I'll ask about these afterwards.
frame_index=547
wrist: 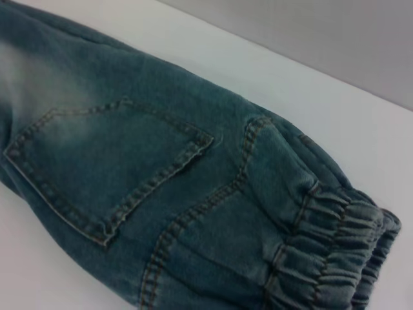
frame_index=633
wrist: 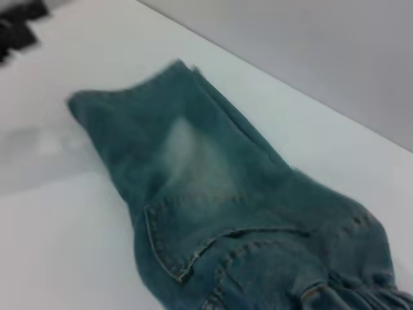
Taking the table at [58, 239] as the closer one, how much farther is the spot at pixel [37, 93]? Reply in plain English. From the viewpoint, the spot at pixel [37, 93] is farther than the table at [58, 239] by approximately 6.8 in.
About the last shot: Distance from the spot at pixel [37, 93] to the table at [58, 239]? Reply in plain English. Between the table at [58, 239] and the spot at pixel [37, 93], the distance is 10.4 in.
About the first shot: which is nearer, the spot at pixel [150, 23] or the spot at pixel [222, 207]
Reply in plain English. Out of the spot at pixel [150, 23] and the spot at pixel [222, 207], closest to the camera is the spot at pixel [222, 207].
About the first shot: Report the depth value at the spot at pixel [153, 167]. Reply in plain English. The spot at pixel [153, 167] is at a depth of 11.7 in.
